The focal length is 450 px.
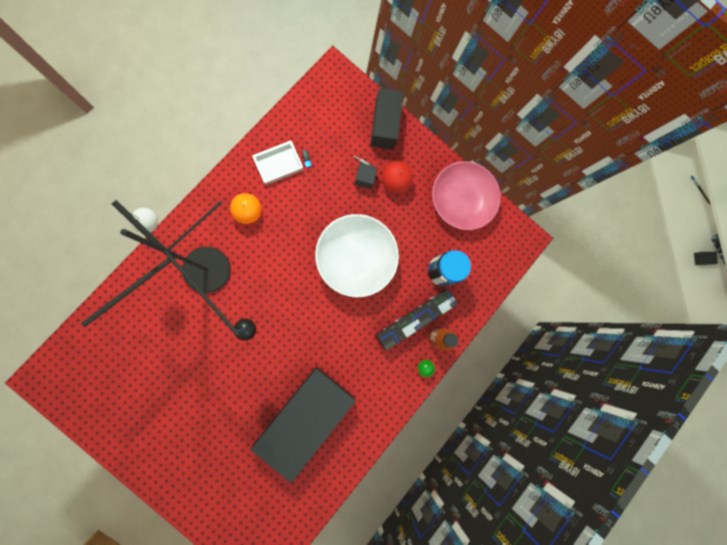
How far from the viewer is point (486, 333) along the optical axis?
1701 millimetres

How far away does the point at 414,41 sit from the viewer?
123.2cm

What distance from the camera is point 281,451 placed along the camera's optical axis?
0.946 meters

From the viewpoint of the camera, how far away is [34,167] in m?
1.592

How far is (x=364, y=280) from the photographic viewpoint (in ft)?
3.446

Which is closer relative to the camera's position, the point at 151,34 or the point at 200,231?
the point at 200,231

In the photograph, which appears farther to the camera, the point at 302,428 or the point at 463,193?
the point at 463,193

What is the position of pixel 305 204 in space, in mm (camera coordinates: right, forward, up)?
(-135, 1065, 159)

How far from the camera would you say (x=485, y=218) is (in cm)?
108.0

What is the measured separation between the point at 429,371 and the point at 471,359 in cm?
72.2

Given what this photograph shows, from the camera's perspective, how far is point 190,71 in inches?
66.32

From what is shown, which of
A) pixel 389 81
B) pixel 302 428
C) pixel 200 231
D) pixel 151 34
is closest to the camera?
pixel 302 428

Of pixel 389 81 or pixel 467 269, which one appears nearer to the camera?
pixel 467 269

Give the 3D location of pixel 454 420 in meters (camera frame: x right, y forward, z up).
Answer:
(0.333, 1.656, -0.539)

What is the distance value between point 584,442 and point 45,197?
1826mm

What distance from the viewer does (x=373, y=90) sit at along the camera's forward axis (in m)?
1.111

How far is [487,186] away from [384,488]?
111.9cm

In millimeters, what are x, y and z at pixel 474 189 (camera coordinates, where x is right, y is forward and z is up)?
(272, 1108, 203)

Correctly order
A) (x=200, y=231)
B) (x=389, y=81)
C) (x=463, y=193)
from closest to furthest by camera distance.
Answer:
(x=200, y=231)
(x=463, y=193)
(x=389, y=81)

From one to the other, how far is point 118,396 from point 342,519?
958mm

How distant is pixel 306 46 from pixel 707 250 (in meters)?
1.776

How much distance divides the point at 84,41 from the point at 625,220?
2165 mm

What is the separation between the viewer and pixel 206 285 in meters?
1.009
